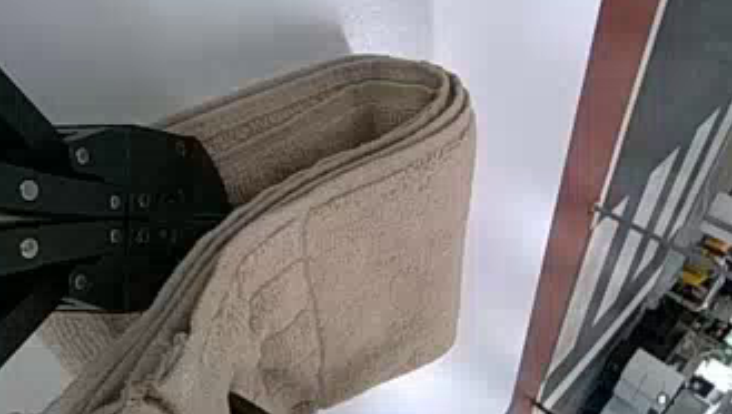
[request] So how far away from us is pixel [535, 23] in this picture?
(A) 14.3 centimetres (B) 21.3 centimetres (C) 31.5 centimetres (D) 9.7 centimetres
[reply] C
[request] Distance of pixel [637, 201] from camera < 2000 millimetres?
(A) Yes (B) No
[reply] B
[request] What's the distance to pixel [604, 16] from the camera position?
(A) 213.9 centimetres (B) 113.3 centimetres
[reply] A
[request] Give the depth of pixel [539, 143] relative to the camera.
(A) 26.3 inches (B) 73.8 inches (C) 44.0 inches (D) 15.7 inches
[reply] D
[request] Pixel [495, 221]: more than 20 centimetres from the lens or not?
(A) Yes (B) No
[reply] A
